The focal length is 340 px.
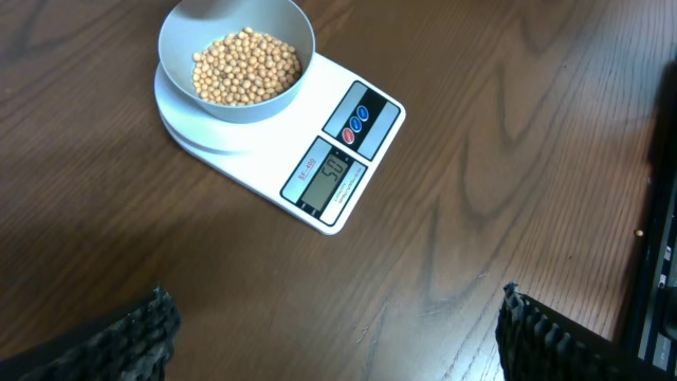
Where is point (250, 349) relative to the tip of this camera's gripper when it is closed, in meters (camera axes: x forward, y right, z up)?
(0.181, -0.073, -0.095)

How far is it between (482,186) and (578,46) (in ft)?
0.806

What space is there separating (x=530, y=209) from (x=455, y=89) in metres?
0.150

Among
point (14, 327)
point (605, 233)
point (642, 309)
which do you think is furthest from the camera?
point (605, 233)

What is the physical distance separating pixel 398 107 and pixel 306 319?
218 mm

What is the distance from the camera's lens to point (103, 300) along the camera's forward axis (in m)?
0.275

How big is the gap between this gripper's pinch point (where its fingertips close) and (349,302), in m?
0.211

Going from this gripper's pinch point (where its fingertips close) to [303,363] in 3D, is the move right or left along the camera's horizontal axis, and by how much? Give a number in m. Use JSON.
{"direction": "left", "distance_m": 0.030}

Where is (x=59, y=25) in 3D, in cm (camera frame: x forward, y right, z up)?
(35.2, -29.1, 17.0)

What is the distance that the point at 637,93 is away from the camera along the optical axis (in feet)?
1.343

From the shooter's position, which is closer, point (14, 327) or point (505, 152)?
point (14, 327)

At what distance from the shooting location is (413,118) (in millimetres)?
363

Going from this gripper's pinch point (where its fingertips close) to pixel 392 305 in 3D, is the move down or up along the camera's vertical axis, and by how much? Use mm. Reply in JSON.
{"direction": "down", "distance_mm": 66}

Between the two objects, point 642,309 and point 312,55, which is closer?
point 312,55

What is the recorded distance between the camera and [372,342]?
0.946ft

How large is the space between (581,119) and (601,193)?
89 millimetres

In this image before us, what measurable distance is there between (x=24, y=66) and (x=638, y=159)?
64.8 cm

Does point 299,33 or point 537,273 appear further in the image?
point 537,273

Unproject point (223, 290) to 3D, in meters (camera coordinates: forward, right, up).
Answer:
(0.288, -0.099, -0.084)

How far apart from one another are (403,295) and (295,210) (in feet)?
0.398

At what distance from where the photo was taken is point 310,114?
1.060 feet

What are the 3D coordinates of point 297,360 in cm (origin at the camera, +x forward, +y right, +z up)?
(27.8, -3.5, -13.8)

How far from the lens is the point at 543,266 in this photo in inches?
12.86

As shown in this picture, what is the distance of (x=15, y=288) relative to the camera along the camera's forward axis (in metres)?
0.271

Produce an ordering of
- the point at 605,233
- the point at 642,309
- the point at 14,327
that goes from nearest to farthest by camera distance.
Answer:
the point at 14,327, the point at 642,309, the point at 605,233

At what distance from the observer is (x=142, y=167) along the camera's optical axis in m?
0.313

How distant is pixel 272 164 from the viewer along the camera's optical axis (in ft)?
0.999
